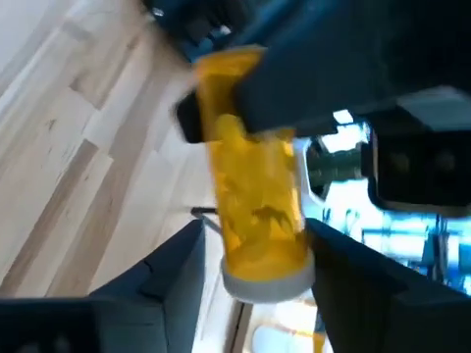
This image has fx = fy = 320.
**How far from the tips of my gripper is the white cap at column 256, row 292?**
1.0in

